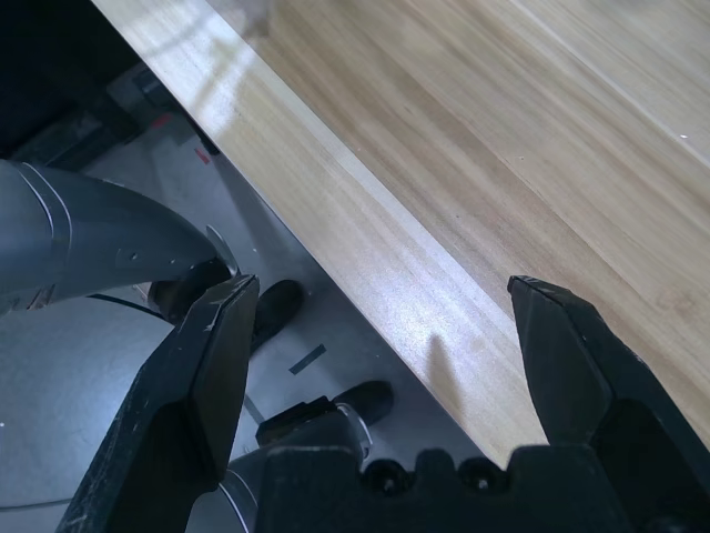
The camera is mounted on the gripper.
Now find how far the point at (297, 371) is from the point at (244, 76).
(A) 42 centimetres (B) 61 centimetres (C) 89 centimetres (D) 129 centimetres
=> B
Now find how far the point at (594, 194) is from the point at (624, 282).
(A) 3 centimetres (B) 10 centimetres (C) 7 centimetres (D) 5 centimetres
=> D
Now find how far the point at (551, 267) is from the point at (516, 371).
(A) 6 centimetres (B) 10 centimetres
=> A
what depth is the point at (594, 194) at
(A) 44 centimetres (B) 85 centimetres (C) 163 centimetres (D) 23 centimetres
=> D
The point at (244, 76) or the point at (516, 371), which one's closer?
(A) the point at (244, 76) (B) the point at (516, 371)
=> B
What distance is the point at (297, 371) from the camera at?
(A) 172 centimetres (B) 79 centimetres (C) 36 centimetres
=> B
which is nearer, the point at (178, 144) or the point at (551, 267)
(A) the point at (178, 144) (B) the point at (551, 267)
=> B
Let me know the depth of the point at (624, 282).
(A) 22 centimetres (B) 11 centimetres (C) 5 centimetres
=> A
